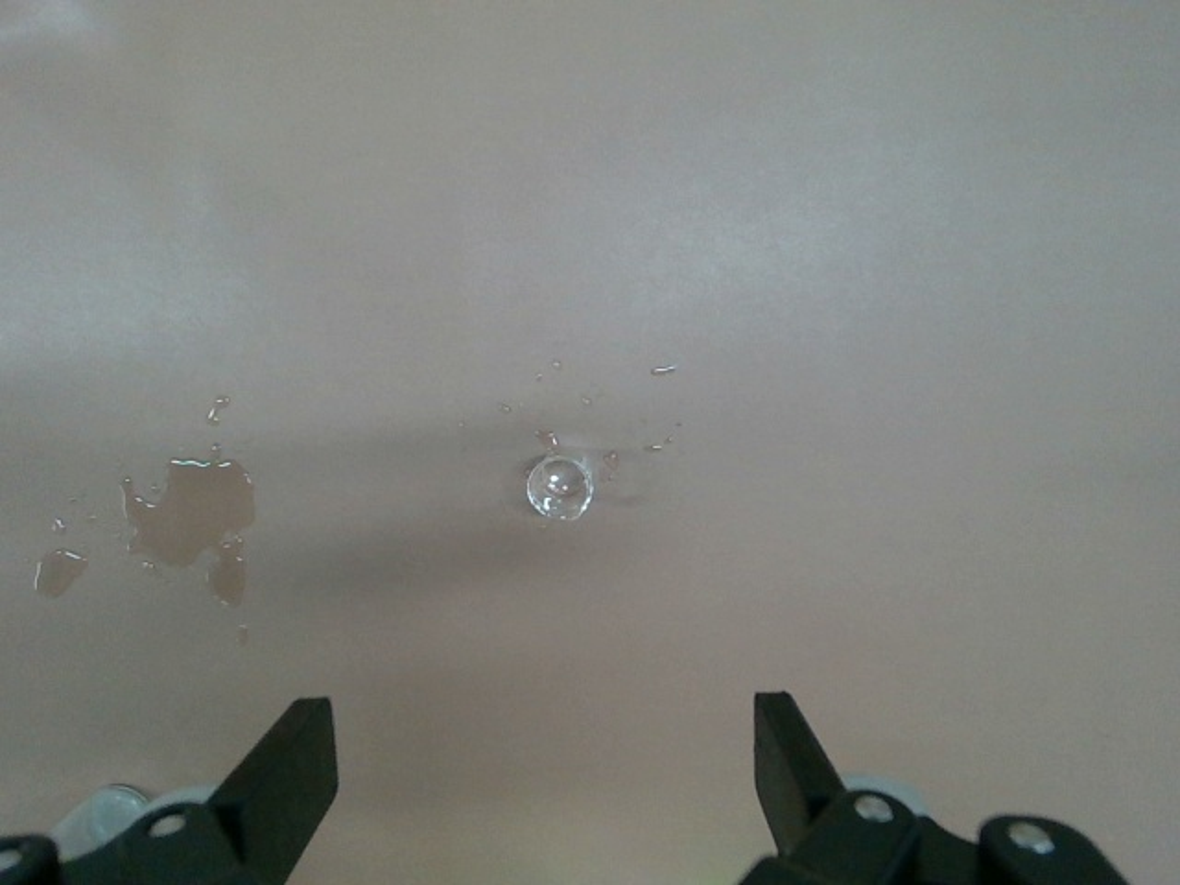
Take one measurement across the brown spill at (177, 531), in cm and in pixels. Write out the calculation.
True size ~ 9.5 cm
Edges: (135, 531), (238, 531)
Size in the image = 238 - 135 = 103 px
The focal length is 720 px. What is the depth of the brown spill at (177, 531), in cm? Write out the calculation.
Distance = focal length * true size / size in the image = 720 * 9.5 / 103 = 66.4 cm
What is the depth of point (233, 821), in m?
0.113
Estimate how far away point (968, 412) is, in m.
0.597
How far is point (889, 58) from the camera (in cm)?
55.6
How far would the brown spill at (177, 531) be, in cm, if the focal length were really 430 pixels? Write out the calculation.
Distance = focal length * true size / size in the image = 430 * 9.5 / 103 = 39.7 cm
